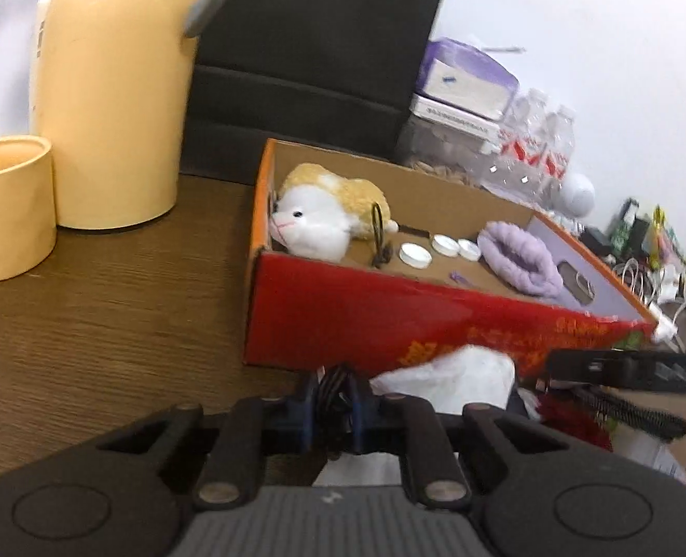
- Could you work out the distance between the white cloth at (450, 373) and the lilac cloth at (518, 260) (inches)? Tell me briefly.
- 9.3 in
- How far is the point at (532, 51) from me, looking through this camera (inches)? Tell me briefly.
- The point at (532, 51) sits about 18.4 in away.
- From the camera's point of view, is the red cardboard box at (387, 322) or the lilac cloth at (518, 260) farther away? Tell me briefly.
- the lilac cloth
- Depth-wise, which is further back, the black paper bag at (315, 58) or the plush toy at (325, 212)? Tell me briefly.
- The black paper bag is more distant.
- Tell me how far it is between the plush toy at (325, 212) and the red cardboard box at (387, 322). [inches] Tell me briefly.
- roughly 4.9 in
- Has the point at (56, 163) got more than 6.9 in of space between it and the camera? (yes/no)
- yes
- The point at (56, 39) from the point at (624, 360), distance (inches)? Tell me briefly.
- Estimated: 15.8 in.
